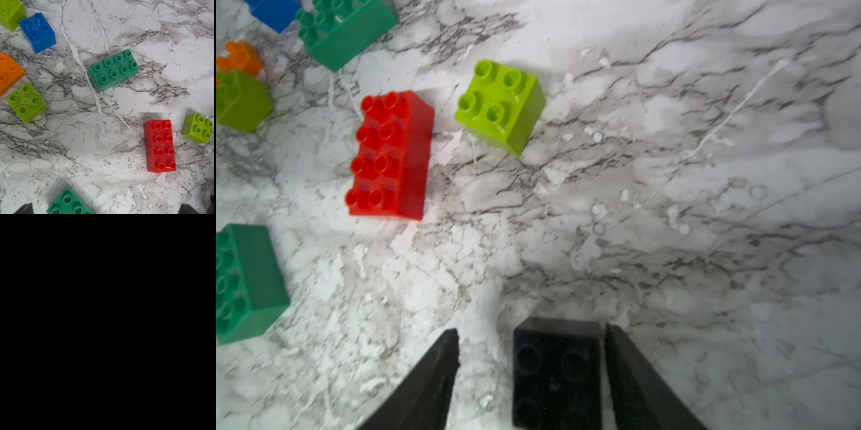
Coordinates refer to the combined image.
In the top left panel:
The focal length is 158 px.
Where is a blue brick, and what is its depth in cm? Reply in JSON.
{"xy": [37, 33], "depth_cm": 18.5}
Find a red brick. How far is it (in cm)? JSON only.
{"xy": [159, 146], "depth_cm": 20.0}
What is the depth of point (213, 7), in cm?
28.3
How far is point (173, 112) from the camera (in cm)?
23.5
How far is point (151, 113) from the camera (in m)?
0.227
